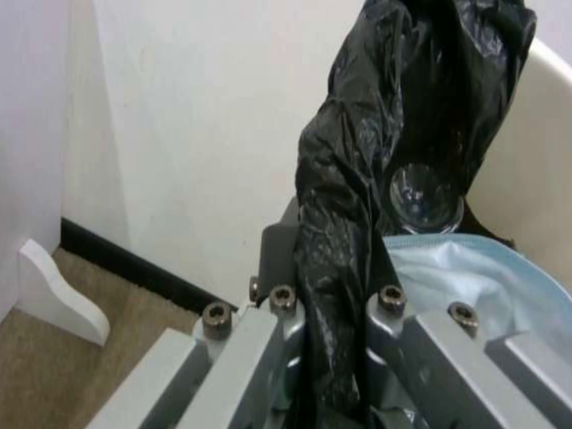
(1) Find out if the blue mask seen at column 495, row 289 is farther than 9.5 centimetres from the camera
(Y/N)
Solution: Y
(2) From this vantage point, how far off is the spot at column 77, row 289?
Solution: Around 57.4 centimetres
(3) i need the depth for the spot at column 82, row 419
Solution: Around 47.1 centimetres
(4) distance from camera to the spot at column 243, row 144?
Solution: Around 49.0 centimetres
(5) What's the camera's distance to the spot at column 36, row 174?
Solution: Around 44.8 centimetres
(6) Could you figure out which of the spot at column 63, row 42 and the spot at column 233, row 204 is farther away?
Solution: The spot at column 233, row 204
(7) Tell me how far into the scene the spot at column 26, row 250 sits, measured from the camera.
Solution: Around 46.9 centimetres
